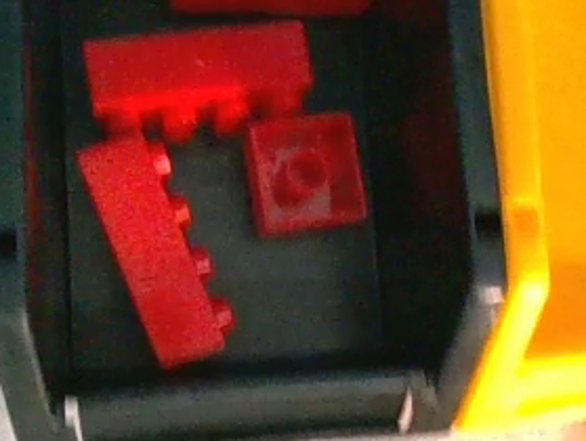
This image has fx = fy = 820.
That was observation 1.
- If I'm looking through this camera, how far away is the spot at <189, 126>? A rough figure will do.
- 0.25 m
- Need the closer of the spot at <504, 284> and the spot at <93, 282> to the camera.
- The spot at <504, 284>
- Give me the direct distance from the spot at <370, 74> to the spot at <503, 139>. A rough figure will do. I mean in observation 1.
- 0.08 m
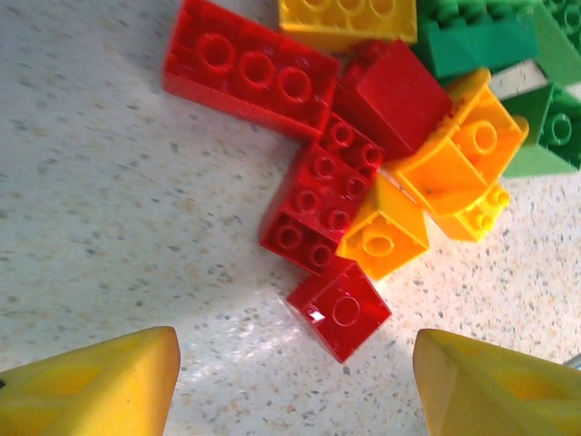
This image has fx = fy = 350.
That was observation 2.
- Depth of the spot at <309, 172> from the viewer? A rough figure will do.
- 0.14 m
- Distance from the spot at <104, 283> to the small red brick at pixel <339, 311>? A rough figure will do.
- 0.09 m
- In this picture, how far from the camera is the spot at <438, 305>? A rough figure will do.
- 0.19 m
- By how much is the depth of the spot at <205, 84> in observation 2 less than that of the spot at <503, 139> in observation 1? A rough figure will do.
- 0.08 m
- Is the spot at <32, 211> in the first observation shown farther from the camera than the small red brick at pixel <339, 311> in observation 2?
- Yes
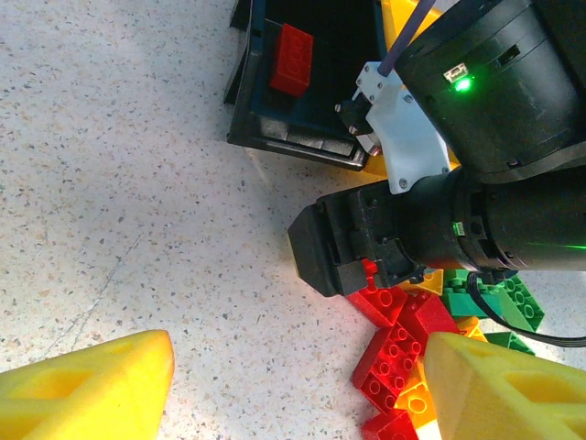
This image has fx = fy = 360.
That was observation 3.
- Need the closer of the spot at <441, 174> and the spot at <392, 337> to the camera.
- The spot at <441, 174>
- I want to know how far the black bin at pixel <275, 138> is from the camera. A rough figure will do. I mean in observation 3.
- 0.28 m
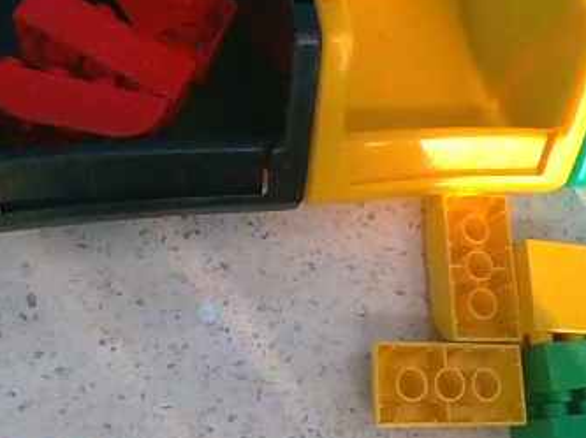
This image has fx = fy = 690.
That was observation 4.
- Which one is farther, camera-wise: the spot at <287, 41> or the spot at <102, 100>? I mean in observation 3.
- The spot at <287, 41>
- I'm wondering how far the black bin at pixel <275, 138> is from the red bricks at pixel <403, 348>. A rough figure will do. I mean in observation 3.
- 0.19 m
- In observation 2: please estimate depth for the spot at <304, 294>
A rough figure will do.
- 0.15 m
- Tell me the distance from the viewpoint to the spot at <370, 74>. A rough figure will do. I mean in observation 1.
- 0.27 m
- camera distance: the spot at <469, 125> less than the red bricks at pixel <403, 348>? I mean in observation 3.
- Yes
